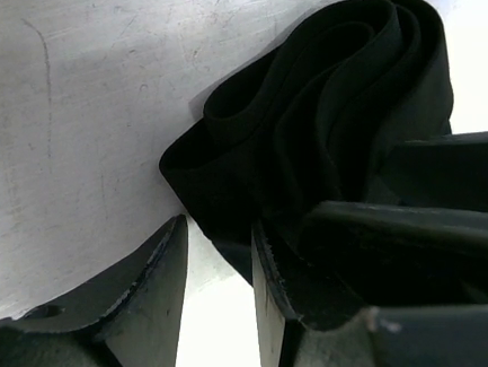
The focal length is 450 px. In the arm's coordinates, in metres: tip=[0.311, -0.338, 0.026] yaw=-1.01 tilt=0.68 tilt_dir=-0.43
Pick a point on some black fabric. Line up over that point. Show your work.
Black fabric: pixel (296, 133)
Spot straight below the gripper: (220, 224)
Gap right in the picture ≈ 0.017 m
Gap up in the picture ≈ 0.035 m
Picture right, in the arm's axes = (cos(yaw), sin(yaw)) = (cos(-1.01), sin(-1.01)) = (0.532, -0.847)
Picture up, in the arm's axes = (-sin(yaw), cos(yaw)) = (0.847, 0.532)
Move = gap right × picture right + gap up × picture up = 0.017 × (0.532, -0.847) + 0.035 × (0.847, 0.532) = (0.039, 0.004) m
Target = tip + move = (0.311, -0.338) + (0.039, 0.004) = (0.350, -0.334) m
Distance to move = √(0.039² + 0.004²) = 0.039 m
Lined up before the move (within 0.02 m)? 0.039 ≥ 0.02, so no
